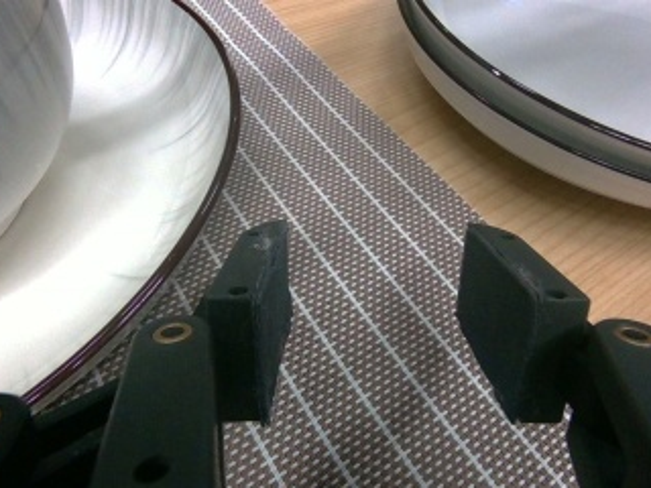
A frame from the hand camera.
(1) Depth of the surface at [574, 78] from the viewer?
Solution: 6.4 inches
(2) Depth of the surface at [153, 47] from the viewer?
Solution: 5.9 inches
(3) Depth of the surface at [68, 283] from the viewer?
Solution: 4.4 inches
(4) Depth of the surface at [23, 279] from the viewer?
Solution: 4.4 inches
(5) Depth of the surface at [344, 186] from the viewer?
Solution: 5.6 inches
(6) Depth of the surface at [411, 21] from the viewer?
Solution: 5.4 inches
